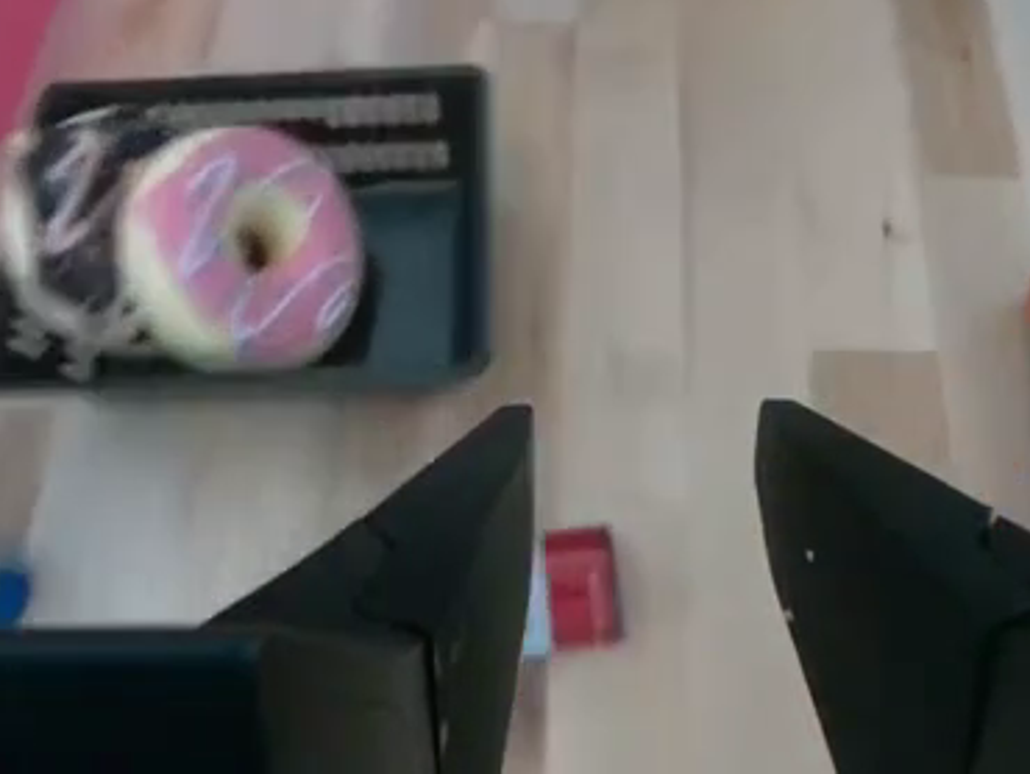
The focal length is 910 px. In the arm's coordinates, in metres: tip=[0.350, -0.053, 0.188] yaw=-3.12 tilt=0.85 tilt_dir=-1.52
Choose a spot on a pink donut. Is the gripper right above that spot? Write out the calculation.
Pink donut: pixel (249, 251)
Going straight down, the gripper lands at: (629, 646)
Offset right in the image: about -0.119 m
Offset up in the image: about 0.110 m
Image right, in the arm's axes = (cos(yaw), sin(yaw)) = (cos(-3.12), sin(-3.12)) = (-1.000, -0.022)
Image up, in the arm's axes = (-sin(yaw), cos(yaw)) = (0.022, -1.000)
Move = offset right * image right + offset up * image up = -0.119 * (-1.000, -0.022) + 0.110 * (0.022, -1.000) = (0.121, -0.107) m
New position = tip + move = (0.350, -0.053) + (0.121, -0.107) = (0.471, -0.160) m
Distance to move = sqrt(0.121^2 + (-0.107)^2) = 0.162 m
Lined up (within 0.02 m)? 0.162 >= 0.02, so no
